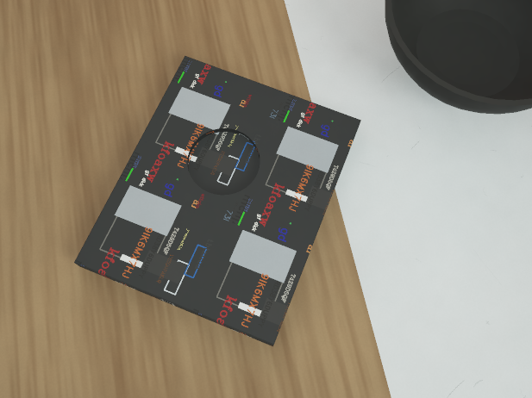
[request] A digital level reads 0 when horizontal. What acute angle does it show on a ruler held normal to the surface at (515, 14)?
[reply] Approx. 48°.
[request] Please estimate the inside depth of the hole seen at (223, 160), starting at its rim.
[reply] Approx. 0.004 m.
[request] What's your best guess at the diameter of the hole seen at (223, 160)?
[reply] Approx. 0.037 m.
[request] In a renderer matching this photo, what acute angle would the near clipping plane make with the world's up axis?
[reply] Approx. 71°.
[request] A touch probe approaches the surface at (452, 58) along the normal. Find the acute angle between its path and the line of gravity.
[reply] Approx. 0°.
